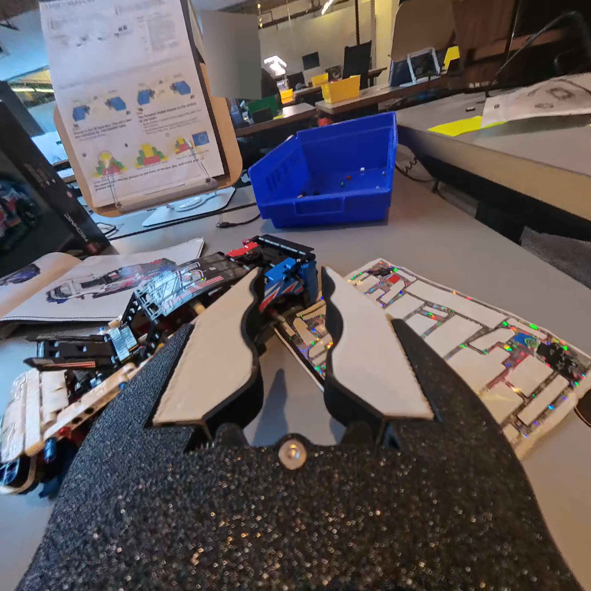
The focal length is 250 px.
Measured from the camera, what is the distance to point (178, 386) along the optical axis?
7.0 centimetres

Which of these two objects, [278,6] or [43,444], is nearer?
[43,444]

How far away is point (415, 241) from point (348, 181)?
0.922 feet

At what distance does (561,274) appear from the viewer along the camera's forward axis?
229mm

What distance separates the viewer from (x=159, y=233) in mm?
561

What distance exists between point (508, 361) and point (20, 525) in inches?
13.71

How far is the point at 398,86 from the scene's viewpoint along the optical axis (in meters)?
1.55

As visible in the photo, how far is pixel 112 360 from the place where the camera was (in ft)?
0.64

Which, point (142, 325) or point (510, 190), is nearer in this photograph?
point (142, 325)

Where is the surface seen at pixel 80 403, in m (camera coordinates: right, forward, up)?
(-0.154, 0.177, -0.077)

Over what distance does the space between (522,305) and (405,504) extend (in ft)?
0.80

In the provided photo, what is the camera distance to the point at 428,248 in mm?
303

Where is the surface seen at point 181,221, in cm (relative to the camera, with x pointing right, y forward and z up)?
(-26.9, 58.3, 17.3)

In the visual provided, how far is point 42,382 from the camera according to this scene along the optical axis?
0.20 metres

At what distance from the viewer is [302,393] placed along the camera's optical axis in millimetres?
196

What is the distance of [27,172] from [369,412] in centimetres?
63.3
